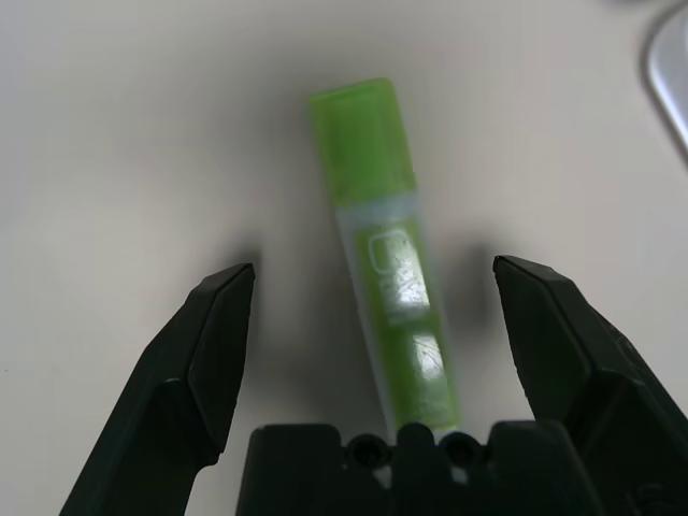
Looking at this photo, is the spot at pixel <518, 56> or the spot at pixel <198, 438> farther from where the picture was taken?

spot at pixel <518, 56>

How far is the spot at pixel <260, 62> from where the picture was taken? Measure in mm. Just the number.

138

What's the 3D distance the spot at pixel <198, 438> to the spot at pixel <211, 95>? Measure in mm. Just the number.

106

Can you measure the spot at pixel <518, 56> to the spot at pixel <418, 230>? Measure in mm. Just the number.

66

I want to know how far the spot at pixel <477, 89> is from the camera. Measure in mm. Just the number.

138

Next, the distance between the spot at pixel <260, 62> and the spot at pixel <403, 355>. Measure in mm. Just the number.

105

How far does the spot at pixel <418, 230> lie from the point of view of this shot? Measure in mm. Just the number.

135

